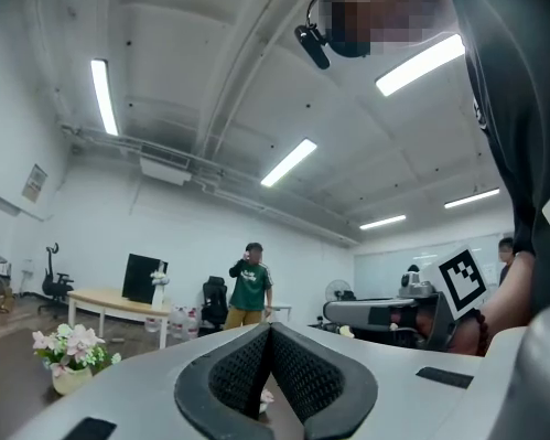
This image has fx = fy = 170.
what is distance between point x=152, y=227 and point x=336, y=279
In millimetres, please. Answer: 5502 millimetres or so.
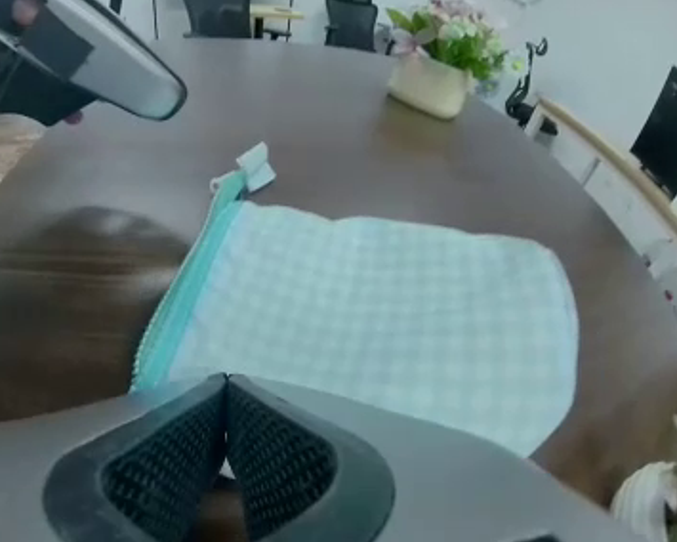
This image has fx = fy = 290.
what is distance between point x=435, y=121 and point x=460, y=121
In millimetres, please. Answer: 74 millimetres or so.
